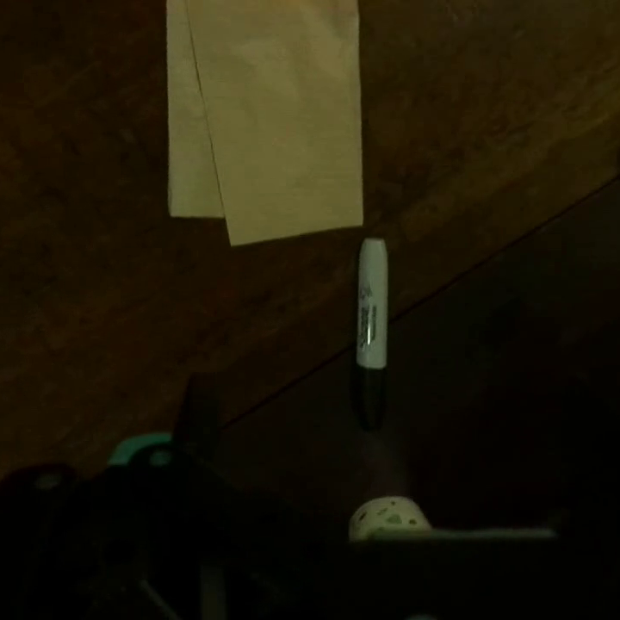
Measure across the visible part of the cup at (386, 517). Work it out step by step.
Physical size ≈ 5.6 cm
Endpoints: (349, 522), (423, 513)
Apparent size = √((423 − 349)² + (522 − 513)²) = 75 px
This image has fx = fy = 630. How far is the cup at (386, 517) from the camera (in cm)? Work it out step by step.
Depth = focal length × physical size / apparent size = 630 × 5.6 / 75 = 47.0 cm
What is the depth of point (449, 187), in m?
0.400
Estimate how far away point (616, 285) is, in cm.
42.9
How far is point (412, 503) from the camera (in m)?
0.479
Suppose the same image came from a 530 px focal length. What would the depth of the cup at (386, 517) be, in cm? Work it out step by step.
Depth = focal length × physical size / apparent size = 530 × 5.6 / 75 = 39.6 cm
